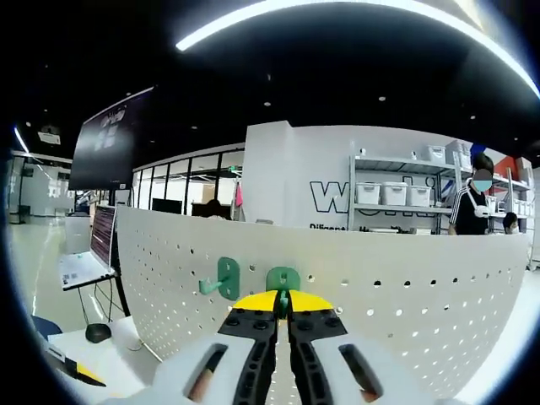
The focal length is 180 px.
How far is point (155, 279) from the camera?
0.678ft

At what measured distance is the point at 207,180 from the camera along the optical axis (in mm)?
3951

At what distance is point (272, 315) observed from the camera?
0.073 meters

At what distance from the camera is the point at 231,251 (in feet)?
0.510

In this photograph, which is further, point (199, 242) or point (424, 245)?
point (199, 242)

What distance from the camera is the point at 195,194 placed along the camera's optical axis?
4042 mm

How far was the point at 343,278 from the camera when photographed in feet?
0.398

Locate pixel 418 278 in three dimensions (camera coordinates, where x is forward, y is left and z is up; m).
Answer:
(0.100, -0.108, -0.055)

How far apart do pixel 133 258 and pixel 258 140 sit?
283.3cm

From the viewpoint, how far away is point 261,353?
0.159 ft

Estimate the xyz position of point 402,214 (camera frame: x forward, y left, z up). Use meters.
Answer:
(2.143, -1.770, -0.103)

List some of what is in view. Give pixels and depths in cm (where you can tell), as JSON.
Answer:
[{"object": "mouse", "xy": [98, 332]}, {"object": "white pegboard mounting plate", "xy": [380, 287], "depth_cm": 11.1}, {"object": "laptop", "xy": [80, 266]}, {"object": "person", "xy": [472, 202]}]

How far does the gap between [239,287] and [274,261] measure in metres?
0.046

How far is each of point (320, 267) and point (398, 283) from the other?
0.214 feet

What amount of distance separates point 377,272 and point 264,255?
0.091m

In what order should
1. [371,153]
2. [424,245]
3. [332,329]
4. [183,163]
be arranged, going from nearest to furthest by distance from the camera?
[332,329] → [424,245] → [371,153] → [183,163]

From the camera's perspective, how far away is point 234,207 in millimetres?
2649

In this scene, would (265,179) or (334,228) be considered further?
(265,179)
